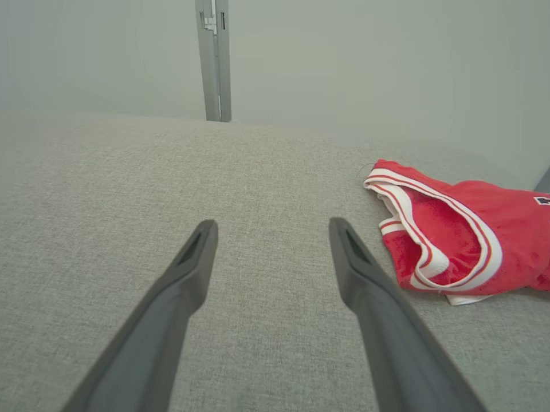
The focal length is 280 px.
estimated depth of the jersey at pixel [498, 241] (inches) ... 8.6
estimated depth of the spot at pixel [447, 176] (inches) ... 14.2
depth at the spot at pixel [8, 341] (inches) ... 6.5
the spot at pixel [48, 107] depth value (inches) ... 31.6
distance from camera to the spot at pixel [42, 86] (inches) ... 30.2
